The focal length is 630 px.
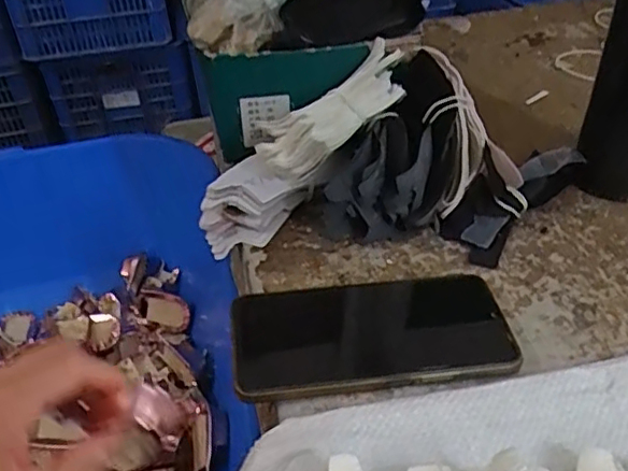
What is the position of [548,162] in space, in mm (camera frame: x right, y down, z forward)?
(181, -56, 482)

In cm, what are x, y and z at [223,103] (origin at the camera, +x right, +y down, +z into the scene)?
(-7.7, -11.2, 53.1)

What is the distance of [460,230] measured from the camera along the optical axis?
45.4cm

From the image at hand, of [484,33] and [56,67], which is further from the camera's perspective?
[56,67]

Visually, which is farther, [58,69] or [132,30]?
[132,30]

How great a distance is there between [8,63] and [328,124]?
1484mm

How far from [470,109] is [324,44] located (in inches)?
5.28

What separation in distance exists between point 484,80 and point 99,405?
0.530 m

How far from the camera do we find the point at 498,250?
444 mm

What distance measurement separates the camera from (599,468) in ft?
0.966

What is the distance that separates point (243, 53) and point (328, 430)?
0.302 m

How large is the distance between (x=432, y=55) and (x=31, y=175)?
0.478 m

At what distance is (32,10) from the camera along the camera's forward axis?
1.678m

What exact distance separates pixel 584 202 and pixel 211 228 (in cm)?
28.9

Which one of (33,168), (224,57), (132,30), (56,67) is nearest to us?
(224,57)

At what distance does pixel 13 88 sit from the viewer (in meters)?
1.711

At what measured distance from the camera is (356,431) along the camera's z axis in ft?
1.058

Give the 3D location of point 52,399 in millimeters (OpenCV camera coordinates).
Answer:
(-118, 74, 283)

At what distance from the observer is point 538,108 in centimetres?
61.1

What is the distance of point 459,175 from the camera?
1.472 ft

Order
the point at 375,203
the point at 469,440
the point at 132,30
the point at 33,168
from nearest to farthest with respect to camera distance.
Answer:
1. the point at 469,440
2. the point at 375,203
3. the point at 33,168
4. the point at 132,30

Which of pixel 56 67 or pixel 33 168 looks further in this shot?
pixel 56 67

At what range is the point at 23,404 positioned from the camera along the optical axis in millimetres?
272
